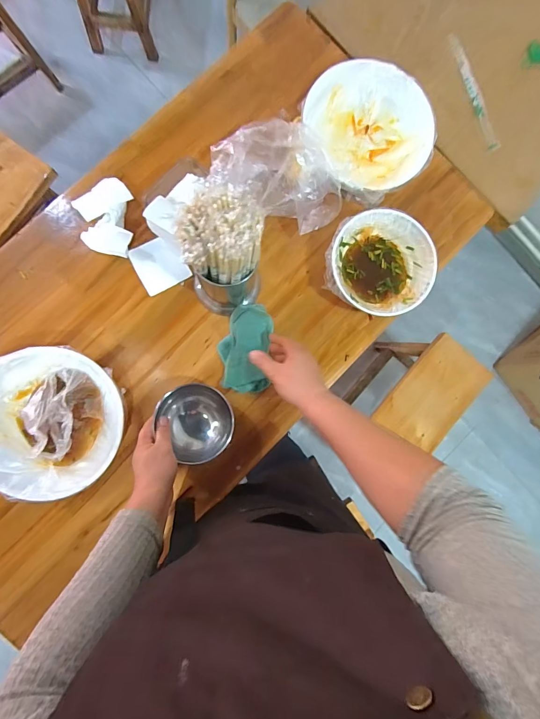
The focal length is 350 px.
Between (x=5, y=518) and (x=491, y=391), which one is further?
(x=491, y=391)

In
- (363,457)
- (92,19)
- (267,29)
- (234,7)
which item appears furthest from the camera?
(92,19)

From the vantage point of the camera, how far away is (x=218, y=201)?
0.399 m

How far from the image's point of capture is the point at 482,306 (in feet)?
4.690

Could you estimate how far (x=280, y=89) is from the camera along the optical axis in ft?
2.286

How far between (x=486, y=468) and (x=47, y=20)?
8.420 ft

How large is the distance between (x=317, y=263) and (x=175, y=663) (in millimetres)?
613

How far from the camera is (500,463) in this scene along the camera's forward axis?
1520mm

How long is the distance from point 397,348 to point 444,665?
1153mm

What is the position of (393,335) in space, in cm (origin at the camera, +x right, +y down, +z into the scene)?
(50.8, -9.9, 144.3)

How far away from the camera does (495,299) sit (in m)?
1.444

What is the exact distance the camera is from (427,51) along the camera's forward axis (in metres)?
0.723

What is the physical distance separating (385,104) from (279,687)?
855mm

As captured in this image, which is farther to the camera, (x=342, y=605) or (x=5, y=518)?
(x=5, y=518)

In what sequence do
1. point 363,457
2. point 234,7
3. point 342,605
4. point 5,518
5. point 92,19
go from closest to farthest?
1. point 342,605
2. point 363,457
3. point 5,518
4. point 234,7
5. point 92,19

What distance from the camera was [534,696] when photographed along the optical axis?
15.5cm

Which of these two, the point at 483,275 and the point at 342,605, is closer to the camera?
the point at 342,605

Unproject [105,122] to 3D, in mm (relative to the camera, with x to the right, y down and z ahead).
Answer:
(-665, -955, 1415)

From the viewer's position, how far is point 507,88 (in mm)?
725

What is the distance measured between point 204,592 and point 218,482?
1.257 feet

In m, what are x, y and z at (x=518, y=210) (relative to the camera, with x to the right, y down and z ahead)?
(0.506, -0.303, 0.715)

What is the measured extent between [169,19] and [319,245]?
1.442 meters

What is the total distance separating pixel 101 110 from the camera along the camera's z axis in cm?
141.2
